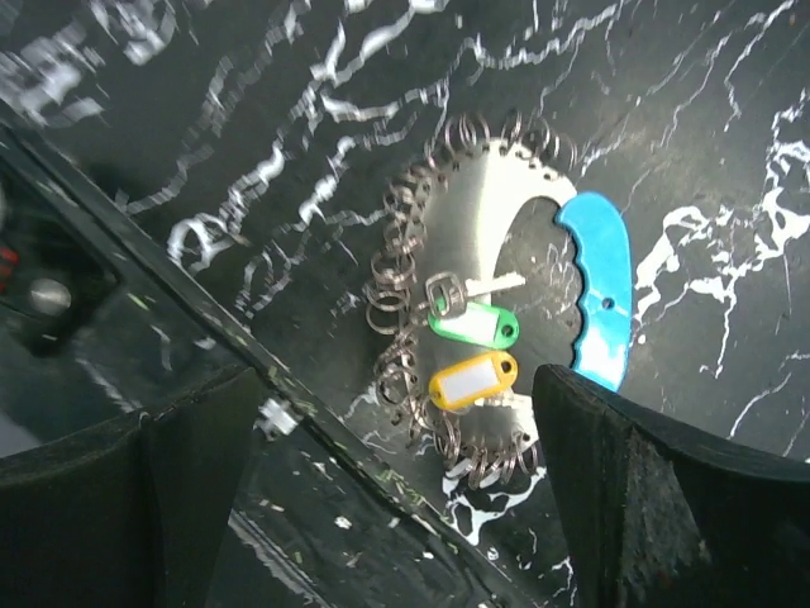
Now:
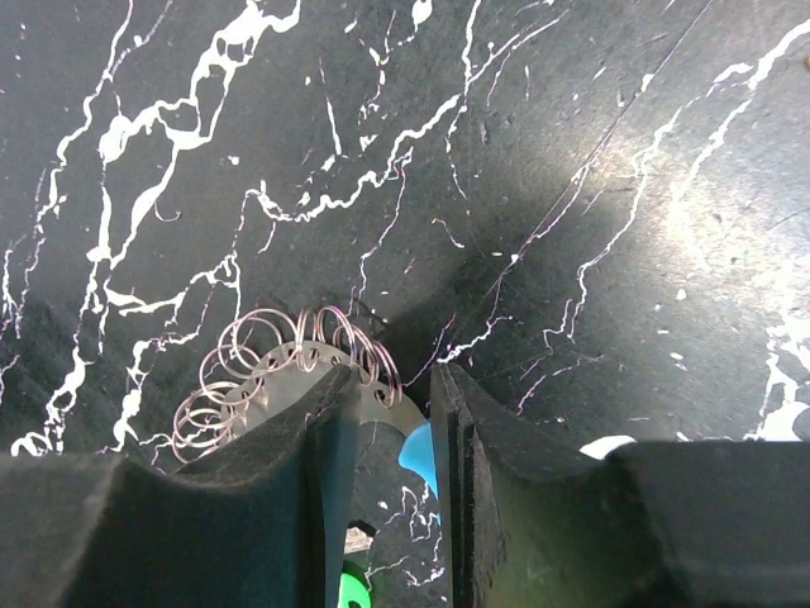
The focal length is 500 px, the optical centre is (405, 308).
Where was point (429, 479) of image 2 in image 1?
[577, 230]
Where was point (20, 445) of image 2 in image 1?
[189, 228]
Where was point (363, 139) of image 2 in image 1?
[554, 21]
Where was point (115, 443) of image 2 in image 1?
[298, 221]
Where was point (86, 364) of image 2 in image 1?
[288, 159]
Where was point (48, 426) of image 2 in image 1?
[227, 209]
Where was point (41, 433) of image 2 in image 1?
[215, 215]
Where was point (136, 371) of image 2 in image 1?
[337, 164]
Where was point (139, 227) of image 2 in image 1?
[368, 60]
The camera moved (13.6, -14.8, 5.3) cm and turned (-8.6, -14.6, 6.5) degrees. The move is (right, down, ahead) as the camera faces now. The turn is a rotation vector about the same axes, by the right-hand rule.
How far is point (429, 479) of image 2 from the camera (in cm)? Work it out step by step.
Same point in image 1: (577, 230)
Lens distortion: small
Corrected for the turn = (577, 230) rotated by (8.6, 14.6, -6.5) degrees = (731, 103)
Shift in y = 103 − 479 = -376 px
Pixels from centre = 103 − 308 = -205 px
Depth = (focal length × move down − pixels from centre × move ahead) ÷ shift = (500 × (-14.8) − (-205) × 5.3) ÷ (-376) = (-7400 − (-1086.5)) ÷ (-376) = -6313.5 ÷ (-376) = 16.8 cm
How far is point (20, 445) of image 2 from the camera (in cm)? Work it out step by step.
Same point in image 1: (189, 228)
Lens distortion: small
Corrected for the turn = (189, 228) rotated by (8.6, 14.6, -6.5) degrees = (312, 175)
Shift in x = 312 − 20 = 292 px
Pixels from centre = 312 − 405 = -93 px
Depth = (focal length × move right − pixels from centre × move ahead) ÷ shift = (500 × 13.6 − (-93) × 5.3) ÷ 292 = (6800 − (-492.9)) ÷ 292 = 7292.9 ÷ 292 = 25.0 cm
